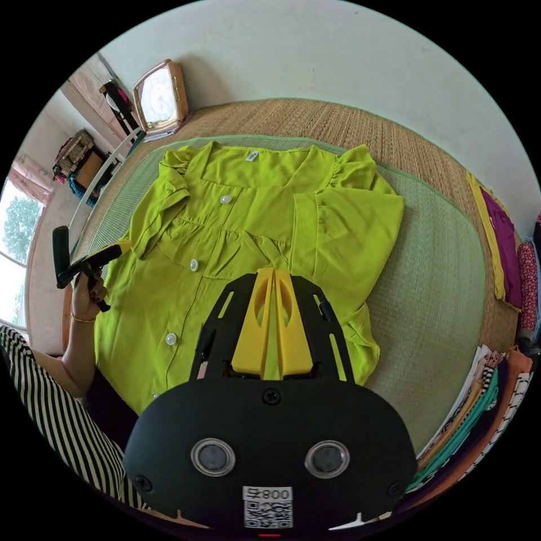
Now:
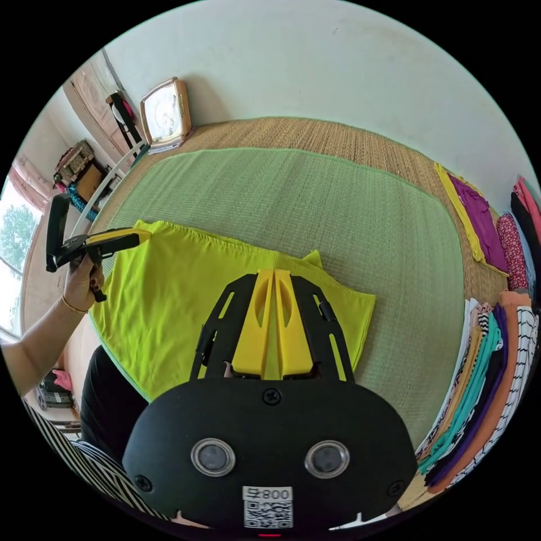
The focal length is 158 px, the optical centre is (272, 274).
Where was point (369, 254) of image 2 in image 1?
[390, 296]
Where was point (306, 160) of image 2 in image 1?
[321, 153]
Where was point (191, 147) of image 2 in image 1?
[187, 134]
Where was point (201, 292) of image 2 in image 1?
[185, 325]
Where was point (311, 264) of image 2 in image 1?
hidden
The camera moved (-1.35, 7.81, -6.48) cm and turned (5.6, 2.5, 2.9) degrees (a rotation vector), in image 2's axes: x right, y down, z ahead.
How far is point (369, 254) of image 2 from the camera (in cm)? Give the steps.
Same point in image 1: (390, 296)
Lens distortion: too large to triangulate
Depth by eye ≈ 25.6 cm
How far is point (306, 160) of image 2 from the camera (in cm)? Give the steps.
Same point in image 1: (321, 153)
Lens distortion: too large to triangulate
Depth by eye ≈ 35.4 cm
